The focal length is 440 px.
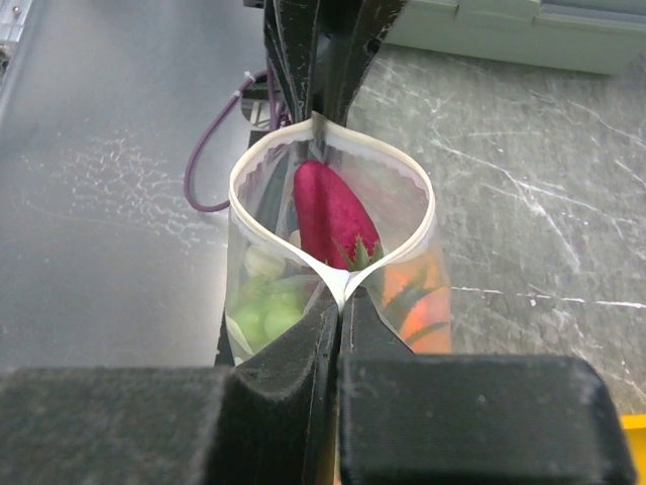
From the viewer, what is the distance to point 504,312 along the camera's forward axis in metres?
0.511

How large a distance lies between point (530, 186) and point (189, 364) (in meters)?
0.480

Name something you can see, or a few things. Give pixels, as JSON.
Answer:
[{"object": "whitish zipper", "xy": [249, 158]}]

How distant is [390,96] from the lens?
607 millimetres

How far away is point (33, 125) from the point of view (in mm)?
651

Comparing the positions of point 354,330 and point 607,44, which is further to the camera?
point 607,44

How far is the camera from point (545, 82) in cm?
58.8

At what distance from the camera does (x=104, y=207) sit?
1.977 feet

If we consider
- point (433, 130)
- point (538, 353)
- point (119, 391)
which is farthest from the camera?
point (433, 130)

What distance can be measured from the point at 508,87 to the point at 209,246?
1.512 ft

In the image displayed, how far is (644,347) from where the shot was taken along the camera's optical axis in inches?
18.98

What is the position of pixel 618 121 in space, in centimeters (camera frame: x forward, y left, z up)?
(56.1, -40.5, 16.6)

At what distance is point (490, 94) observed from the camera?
0.592 metres

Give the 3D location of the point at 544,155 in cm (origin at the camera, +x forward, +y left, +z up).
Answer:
(55.9, -29.7, 11.7)

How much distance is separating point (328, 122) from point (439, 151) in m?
0.370

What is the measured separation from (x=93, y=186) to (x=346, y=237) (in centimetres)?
49.5

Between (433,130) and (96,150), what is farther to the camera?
(96,150)

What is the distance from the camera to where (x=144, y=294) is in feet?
1.848
